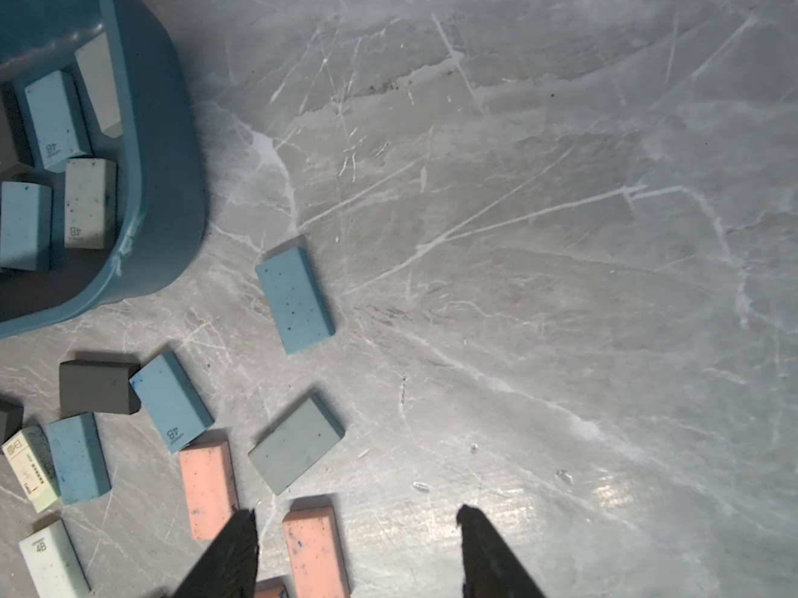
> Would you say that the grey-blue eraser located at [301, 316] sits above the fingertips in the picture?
yes
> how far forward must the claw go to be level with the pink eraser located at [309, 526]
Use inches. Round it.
3
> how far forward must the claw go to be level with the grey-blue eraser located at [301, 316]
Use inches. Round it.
4
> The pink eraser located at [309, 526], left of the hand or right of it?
left
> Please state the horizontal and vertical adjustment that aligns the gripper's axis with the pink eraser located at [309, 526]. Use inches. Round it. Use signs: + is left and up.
(1, -4)
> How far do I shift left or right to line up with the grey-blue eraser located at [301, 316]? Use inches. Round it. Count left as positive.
1
